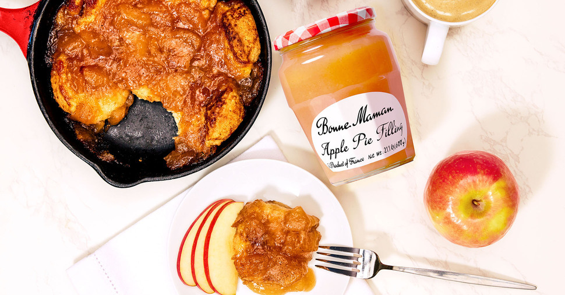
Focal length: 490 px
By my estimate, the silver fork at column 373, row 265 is 45.2 cm from the camera.
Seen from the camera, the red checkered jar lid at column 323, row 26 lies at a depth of 36.1 cm.
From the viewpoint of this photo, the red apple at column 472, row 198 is 41.6 cm away.
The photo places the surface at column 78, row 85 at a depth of 42.3 cm.
